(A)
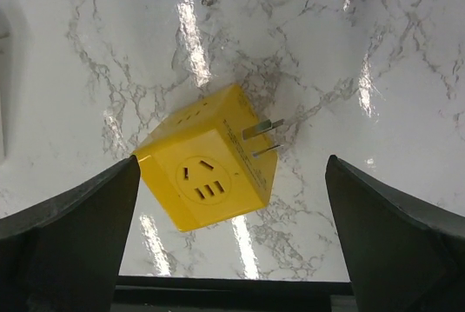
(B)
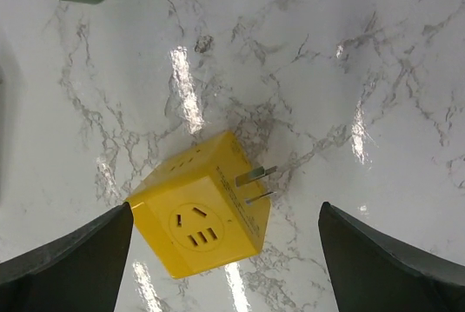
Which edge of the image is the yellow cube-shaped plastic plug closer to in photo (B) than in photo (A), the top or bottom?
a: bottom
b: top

a

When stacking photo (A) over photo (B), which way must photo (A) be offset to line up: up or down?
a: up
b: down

b

